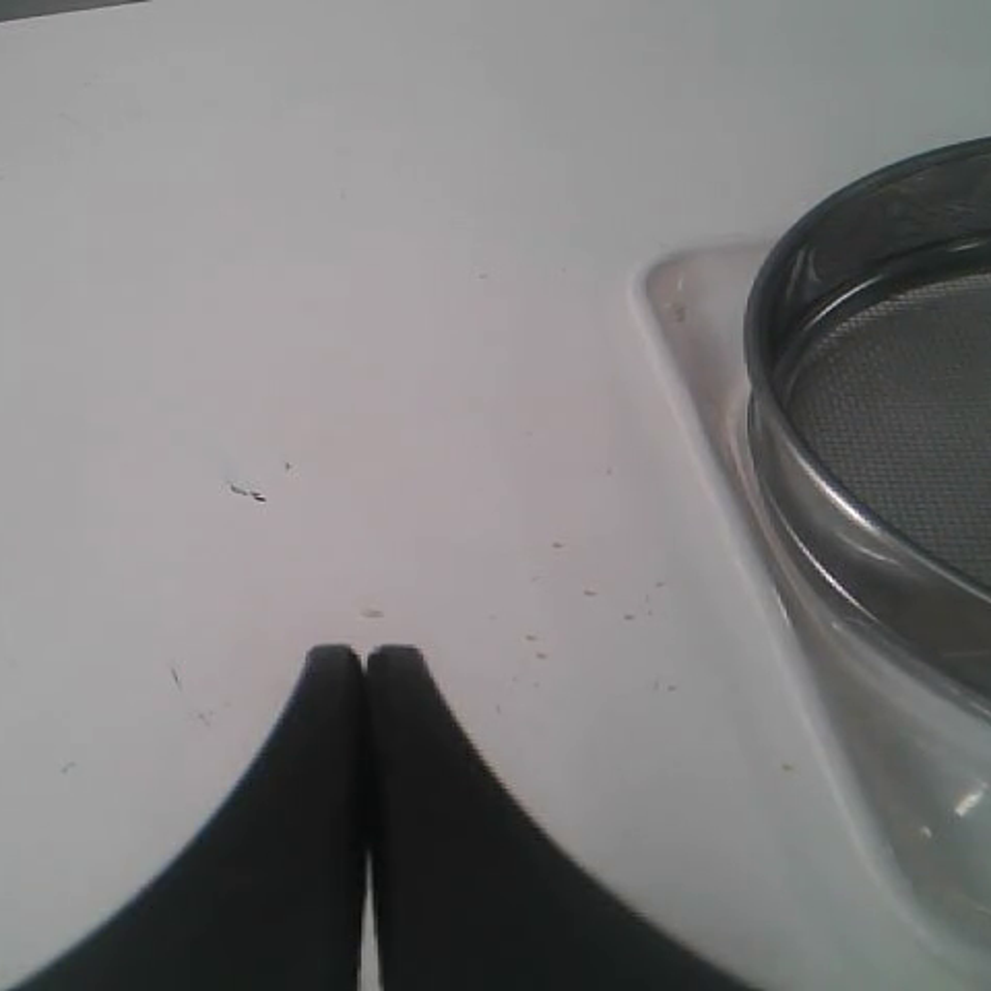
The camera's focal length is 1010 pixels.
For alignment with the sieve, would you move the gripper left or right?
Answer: Right
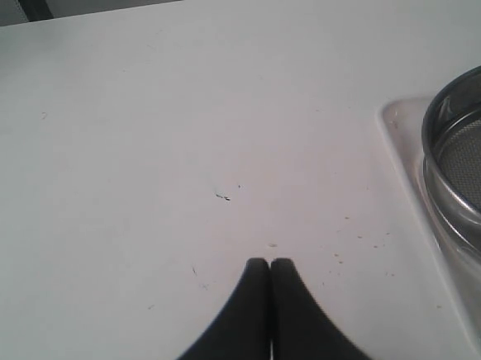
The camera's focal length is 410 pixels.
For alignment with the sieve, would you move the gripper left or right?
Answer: Right
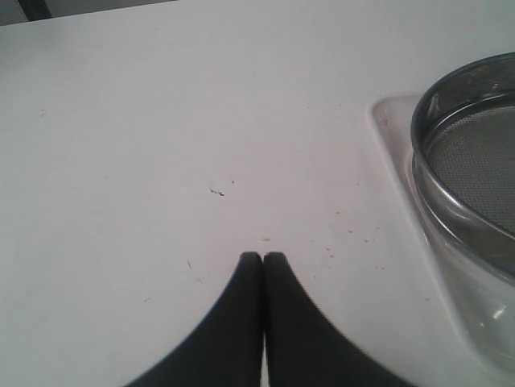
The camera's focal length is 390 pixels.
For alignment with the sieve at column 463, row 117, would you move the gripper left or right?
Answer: Right
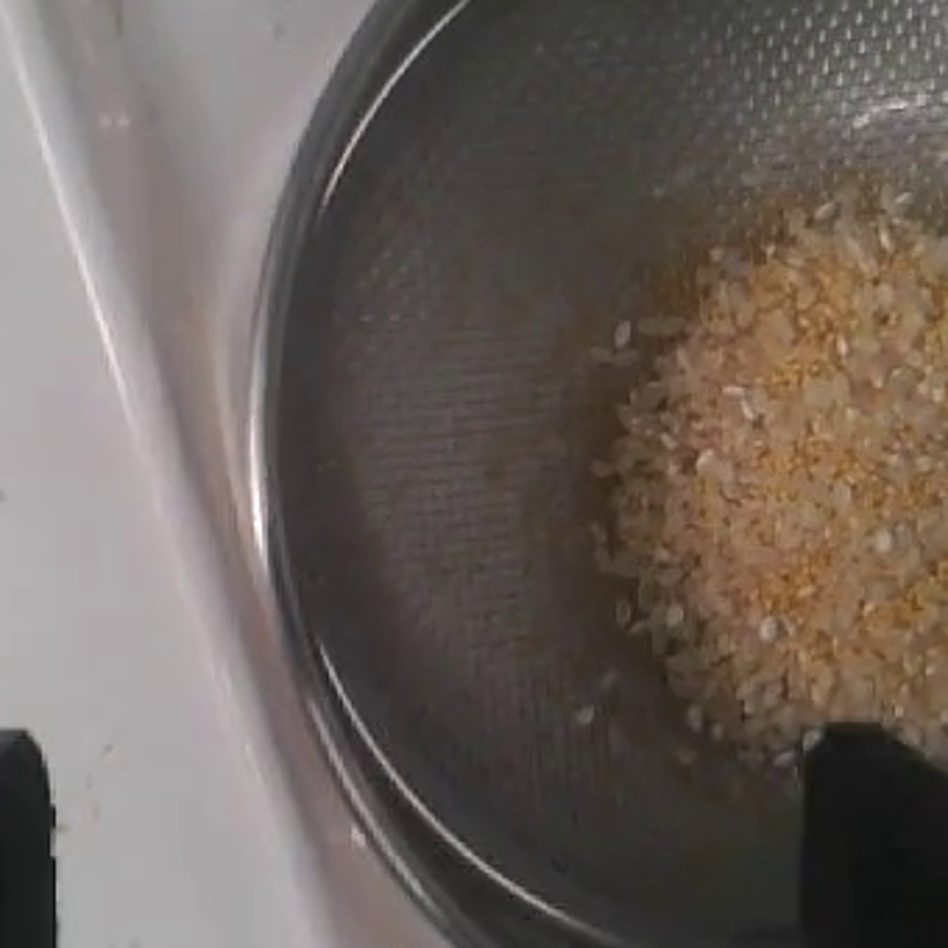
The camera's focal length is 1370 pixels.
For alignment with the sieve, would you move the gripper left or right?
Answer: Right
